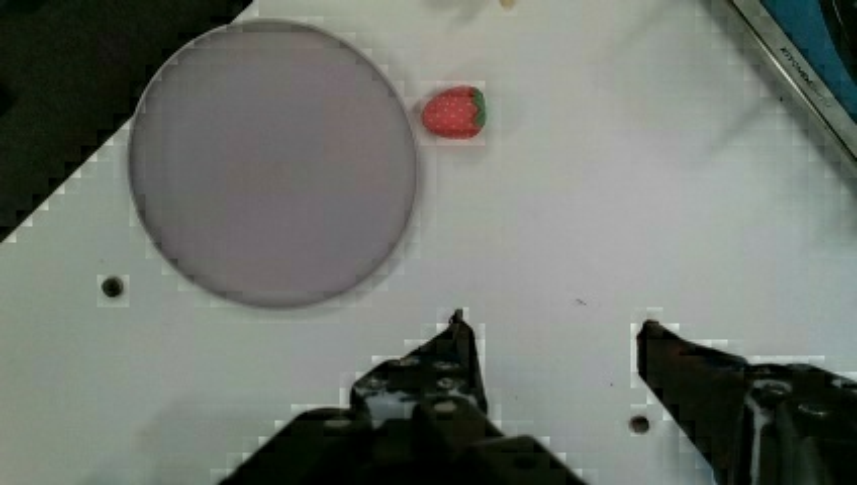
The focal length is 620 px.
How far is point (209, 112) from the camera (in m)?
0.51
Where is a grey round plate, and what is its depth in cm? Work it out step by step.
Pixel: (271, 160)
Edge pixels: (128, 163), (417, 163)
Span in pixels = 417 - 128 = 289 px
Actual span ≈ 23.3 cm
Distance from the camera = focal length * actual span / span in pixels = 620 * 23.3 / 289 = 50.0 cm
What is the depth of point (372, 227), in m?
0.51
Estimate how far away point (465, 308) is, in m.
0.51
